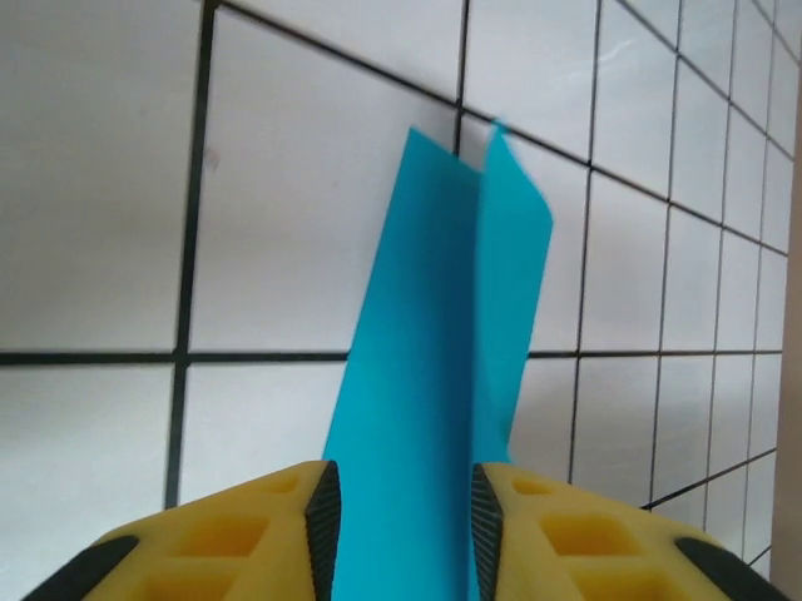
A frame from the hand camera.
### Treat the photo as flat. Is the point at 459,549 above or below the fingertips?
below

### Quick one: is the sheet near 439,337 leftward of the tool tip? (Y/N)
N

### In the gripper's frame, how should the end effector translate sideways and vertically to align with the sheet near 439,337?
1.4 centimetres right, then 2.7 centimetres down

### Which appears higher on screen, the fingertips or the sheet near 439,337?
the sheet near 439,337

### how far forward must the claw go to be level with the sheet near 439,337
about 10.1 centimetres

